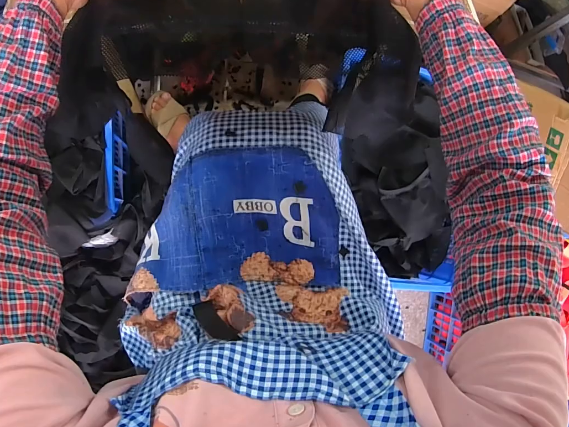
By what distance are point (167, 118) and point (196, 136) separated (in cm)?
41.0

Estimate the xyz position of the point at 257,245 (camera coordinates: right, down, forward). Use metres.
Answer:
(-0.035, 0.042, 0.449)

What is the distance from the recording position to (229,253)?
0.435m

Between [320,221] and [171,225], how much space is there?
0.193 m

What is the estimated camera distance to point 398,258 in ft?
2.690

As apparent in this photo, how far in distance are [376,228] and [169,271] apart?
53.8 centimetres

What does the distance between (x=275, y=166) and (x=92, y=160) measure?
51.6 centimetres

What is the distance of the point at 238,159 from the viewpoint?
0.425 meters

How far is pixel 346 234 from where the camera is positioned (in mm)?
448

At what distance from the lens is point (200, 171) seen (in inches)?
16.56

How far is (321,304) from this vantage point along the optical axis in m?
0.413

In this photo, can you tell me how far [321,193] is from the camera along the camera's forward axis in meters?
0.431

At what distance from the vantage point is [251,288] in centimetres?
44.9

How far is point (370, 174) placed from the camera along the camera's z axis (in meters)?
0.798

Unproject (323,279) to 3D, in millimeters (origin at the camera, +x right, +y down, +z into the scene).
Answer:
(53, 86, 441)

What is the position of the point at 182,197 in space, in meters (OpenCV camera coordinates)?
(-0.131, -0.021, 0.423)
